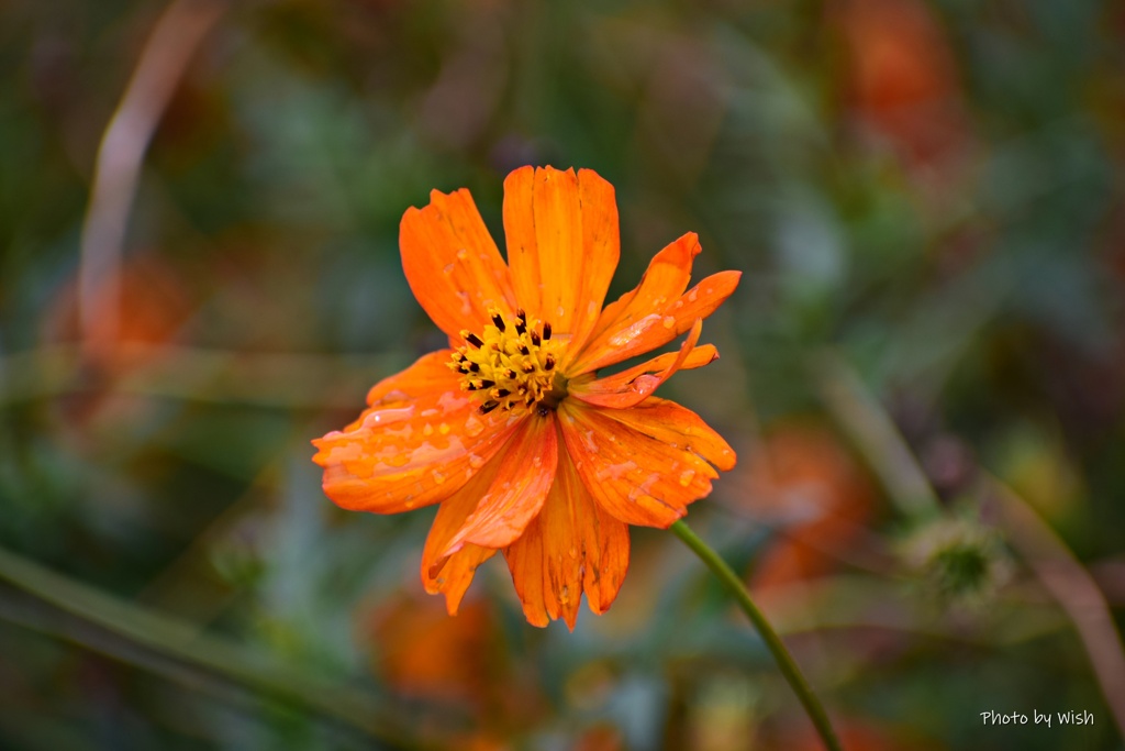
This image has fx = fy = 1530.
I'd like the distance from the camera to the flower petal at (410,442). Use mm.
~186 mm

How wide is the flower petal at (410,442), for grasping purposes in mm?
~16 mm

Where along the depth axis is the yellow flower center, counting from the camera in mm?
~193 mm

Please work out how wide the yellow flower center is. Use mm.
~14 mm

